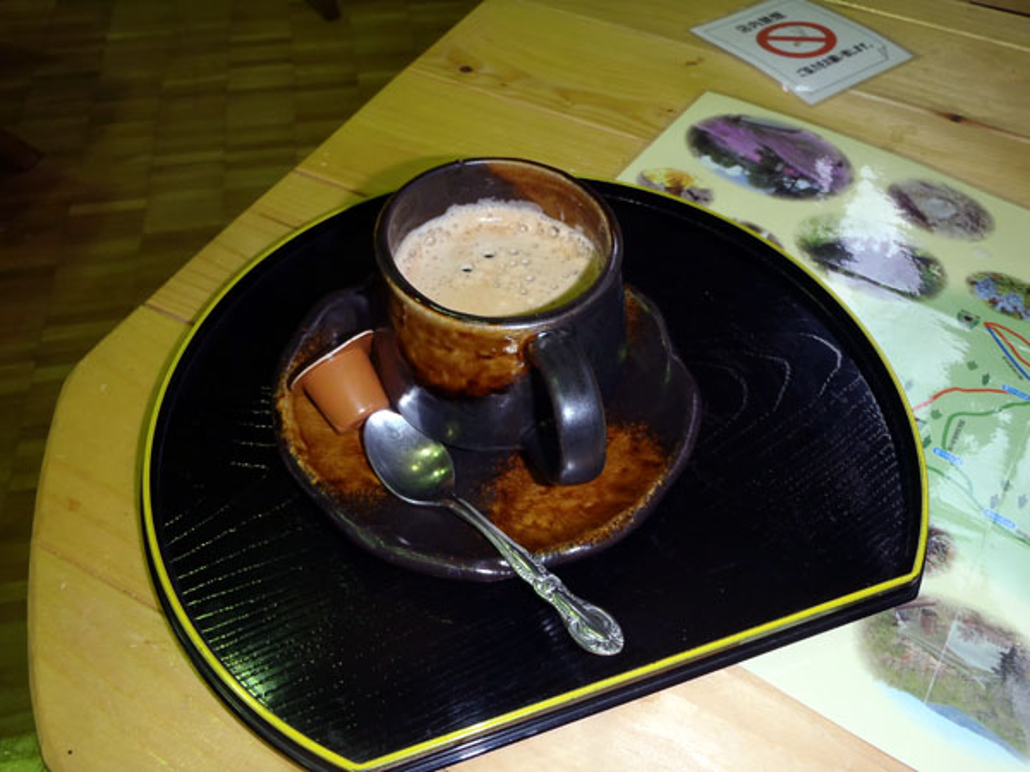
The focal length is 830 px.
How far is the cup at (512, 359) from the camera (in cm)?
29.2
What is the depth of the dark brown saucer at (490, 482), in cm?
31.7
